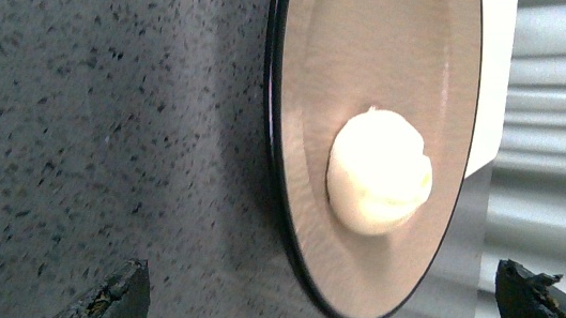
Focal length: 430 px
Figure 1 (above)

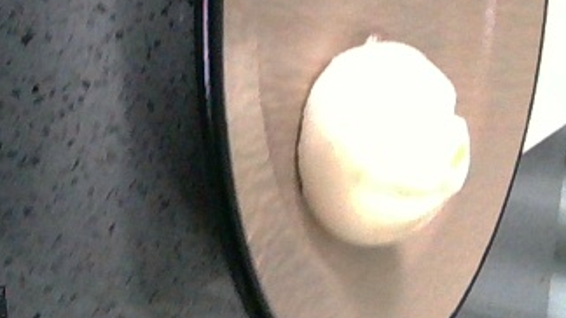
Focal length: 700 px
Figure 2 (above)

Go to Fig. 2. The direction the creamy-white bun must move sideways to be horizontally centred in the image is left.
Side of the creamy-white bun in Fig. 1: right.
